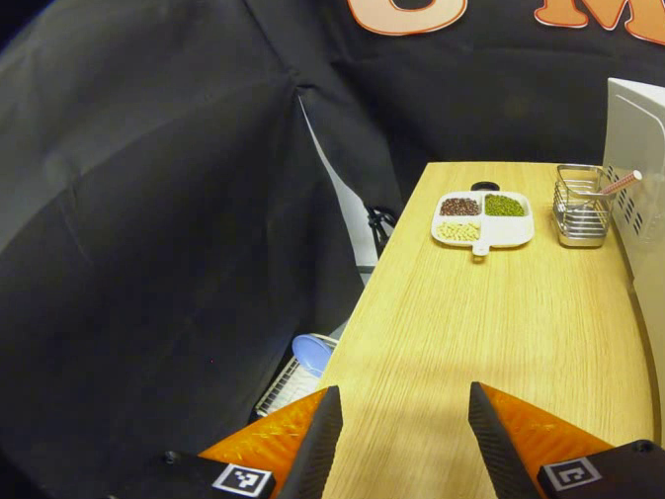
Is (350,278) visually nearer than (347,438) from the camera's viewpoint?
No

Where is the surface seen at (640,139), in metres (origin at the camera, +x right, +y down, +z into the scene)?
(0.340, -0.153, 0.208)

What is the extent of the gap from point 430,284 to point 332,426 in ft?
0.98

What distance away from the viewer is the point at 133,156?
16.94 inches

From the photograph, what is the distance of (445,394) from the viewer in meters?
0.26

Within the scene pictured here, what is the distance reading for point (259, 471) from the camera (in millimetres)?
67

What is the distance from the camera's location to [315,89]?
0.75m

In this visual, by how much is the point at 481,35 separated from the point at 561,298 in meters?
0.62

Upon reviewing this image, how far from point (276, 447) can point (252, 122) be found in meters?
0.69

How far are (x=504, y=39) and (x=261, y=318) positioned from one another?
921 mm

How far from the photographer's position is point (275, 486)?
0.07 m

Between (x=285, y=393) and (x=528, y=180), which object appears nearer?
(x=528, y=180)

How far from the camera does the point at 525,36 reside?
0.42m

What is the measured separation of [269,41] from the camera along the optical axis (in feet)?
2.06

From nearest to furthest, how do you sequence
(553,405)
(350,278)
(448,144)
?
(553,405) < (448,144) < (350,278)

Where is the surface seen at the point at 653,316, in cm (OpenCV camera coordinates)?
(31.6, 7.6, 18.5)

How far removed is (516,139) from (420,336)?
60.2 centimetres

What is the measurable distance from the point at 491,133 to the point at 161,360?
35.21 inches

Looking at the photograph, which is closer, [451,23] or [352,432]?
[352,432]

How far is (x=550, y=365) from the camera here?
0.24m

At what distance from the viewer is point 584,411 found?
0.592 ft

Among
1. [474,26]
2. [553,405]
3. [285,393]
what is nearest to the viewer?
[553,405]

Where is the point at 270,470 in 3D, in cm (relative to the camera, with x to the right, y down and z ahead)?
(-2.4, 7.5, 7.3)
